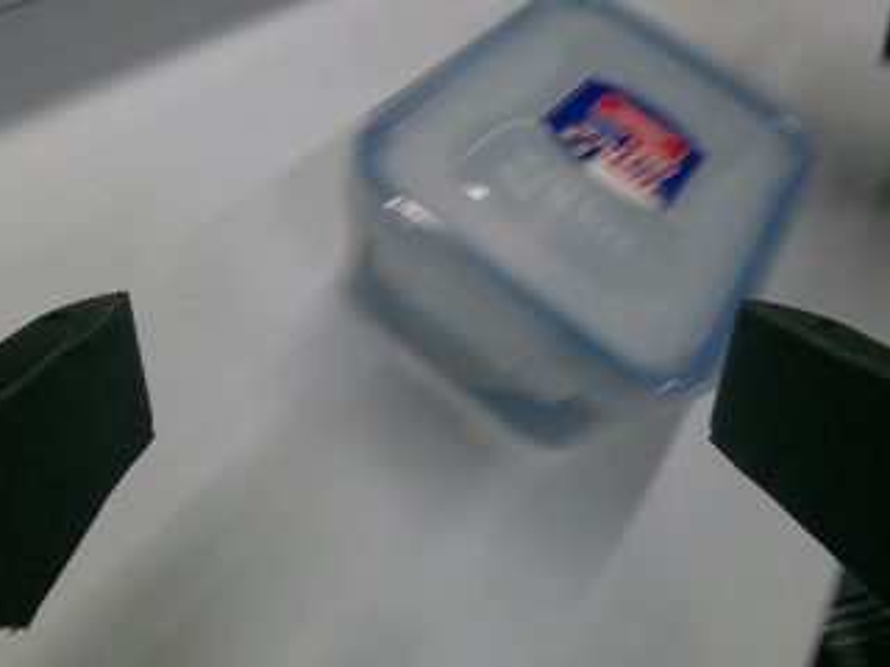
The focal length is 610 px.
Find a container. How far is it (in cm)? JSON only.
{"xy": [579, 173], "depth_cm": 14.1}
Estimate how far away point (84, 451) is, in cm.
7.6
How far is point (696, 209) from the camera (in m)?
0.145
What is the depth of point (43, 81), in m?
0.183
